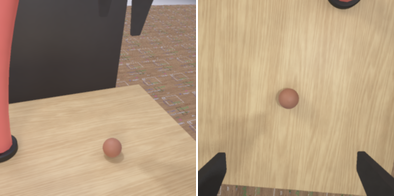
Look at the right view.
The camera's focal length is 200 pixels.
How far away along the pointing direction is the ball at column 288, row 98 from the gripper fingertips? To be level with the ball at column 288, row 98, the gripper must still advance 29.8 cm.
Side offset from my fingertips to the ball at column 288, row 98? In the left-right direction, the ball at column 288, row 98 is displaced from the claw by 0.6 cm left.
